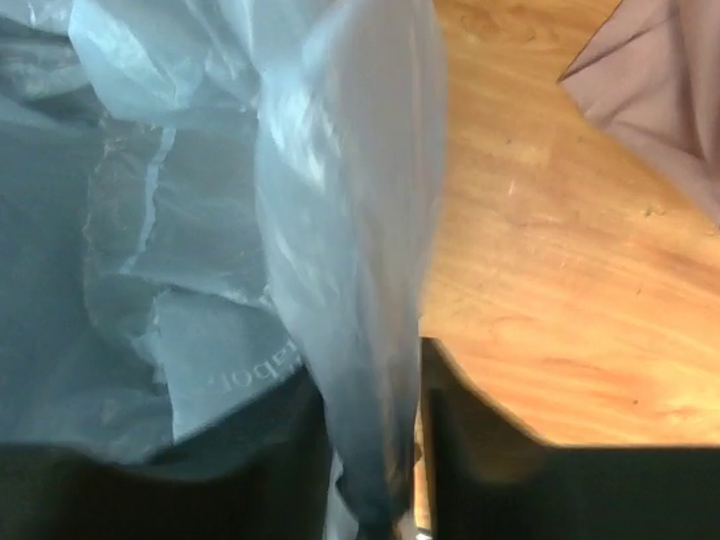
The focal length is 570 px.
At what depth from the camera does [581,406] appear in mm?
399

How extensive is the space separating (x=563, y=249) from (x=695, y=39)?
14.4 cm

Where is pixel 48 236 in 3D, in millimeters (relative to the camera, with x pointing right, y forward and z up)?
(-180, 343, 20)

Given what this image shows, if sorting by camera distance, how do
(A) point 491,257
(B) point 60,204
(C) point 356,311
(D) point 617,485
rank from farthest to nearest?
(A) point 491,257 > (B) point 60,204 > (C) point 356,311 > (D) point 617,485

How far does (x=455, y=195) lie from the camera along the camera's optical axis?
0.375m

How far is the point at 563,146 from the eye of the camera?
35.9cm

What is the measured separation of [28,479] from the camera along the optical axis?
0.034 metres

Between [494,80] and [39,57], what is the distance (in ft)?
0.833

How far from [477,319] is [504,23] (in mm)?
193

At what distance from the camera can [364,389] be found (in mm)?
100

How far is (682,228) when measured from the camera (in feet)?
1.182

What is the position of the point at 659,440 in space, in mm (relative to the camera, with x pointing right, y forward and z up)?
(219, 396, -124)

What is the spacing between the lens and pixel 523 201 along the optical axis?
14.58 inches

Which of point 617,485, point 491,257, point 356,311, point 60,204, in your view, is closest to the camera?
point 617,485

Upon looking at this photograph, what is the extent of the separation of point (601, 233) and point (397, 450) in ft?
1.024

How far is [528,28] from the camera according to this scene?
0.345 metres

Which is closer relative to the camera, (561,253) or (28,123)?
(28,123)

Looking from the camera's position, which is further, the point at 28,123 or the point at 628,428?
the point at 628,428

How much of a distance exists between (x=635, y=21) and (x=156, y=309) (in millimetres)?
336

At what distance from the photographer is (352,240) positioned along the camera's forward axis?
0.097 m

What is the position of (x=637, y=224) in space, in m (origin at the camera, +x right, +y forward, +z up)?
(0.184, 0.364, 0.030)

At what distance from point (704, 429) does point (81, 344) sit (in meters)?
0.420

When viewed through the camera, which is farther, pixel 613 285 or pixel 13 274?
pixel 613 285
